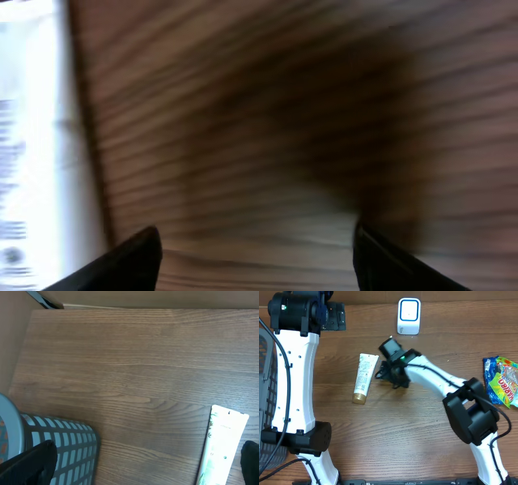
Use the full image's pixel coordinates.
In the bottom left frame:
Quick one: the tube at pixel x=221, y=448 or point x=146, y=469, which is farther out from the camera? point x=146, y=469
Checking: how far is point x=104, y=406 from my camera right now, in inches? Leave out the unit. 18.9
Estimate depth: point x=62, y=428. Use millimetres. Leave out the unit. 312
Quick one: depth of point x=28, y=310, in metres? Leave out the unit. 0.633
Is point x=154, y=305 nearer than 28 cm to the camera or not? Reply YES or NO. NO
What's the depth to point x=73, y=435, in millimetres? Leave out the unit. 334
